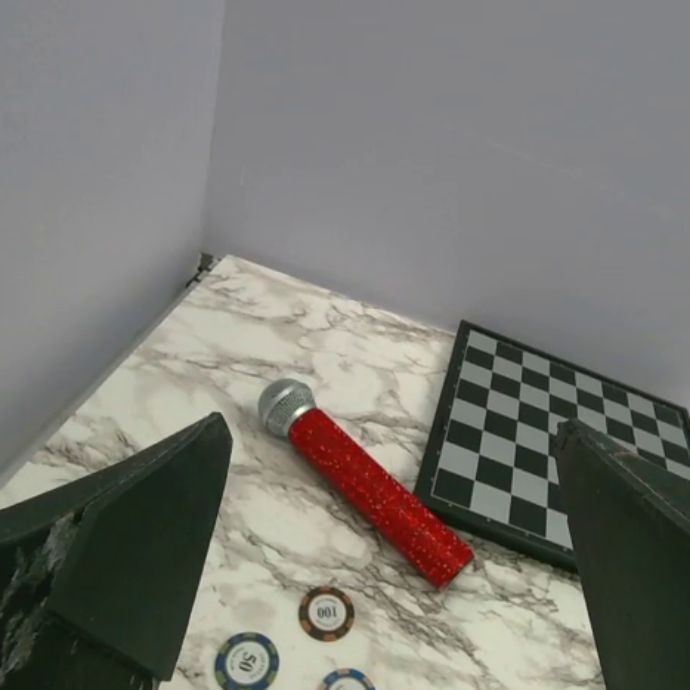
| remaining TCP advance to the red glitter microphone at [408, 525] | 11 centimeters |
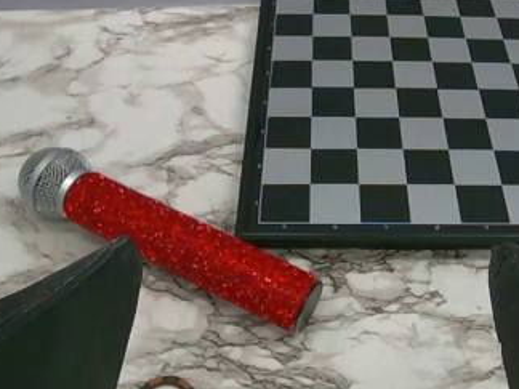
| remaining TCP advance to the chessboard at [425, 117] | 29 centimeters |
